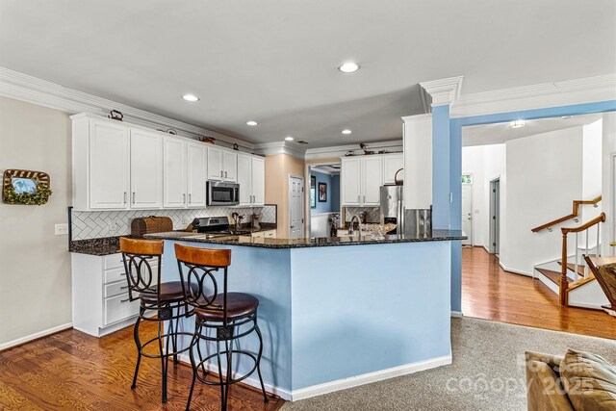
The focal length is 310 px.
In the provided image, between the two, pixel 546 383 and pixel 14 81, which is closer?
pixel 546 383

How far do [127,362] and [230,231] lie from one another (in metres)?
2.88

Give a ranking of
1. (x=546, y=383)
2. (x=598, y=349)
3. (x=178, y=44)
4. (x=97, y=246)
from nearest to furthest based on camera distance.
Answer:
(x=546, y=383)
(x=178, y=44)
(x=598, y=349)
(x=97, y=246)

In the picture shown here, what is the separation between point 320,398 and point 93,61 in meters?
3.15

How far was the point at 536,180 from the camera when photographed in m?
5.48

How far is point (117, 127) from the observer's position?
347 centimetres

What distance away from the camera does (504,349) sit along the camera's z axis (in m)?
2.76

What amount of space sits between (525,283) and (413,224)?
10.1ft

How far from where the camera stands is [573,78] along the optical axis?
2969 millimetres

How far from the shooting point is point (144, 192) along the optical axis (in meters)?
3.76

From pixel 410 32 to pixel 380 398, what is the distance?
2.51 m

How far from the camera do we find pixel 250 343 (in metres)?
2.27

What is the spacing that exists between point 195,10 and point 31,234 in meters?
2.72

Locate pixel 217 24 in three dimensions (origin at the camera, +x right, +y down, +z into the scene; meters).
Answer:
(-0.61, -1.21, 2.08)

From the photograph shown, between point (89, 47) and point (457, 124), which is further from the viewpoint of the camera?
point (457, 124)

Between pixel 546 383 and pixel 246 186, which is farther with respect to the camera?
pixel 246 186

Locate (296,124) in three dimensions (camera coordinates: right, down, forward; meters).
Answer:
(-0.17, -1.23, 4.73)

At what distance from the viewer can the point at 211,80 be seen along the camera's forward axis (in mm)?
3023

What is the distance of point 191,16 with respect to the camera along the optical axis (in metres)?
1.99

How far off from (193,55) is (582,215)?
19.4 ft

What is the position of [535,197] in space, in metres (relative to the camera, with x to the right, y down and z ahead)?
(4.03, -0.14, 5.50)

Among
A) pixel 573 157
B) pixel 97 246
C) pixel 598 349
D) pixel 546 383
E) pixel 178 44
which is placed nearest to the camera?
pixel 546 383

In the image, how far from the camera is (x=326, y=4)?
6.11 ft
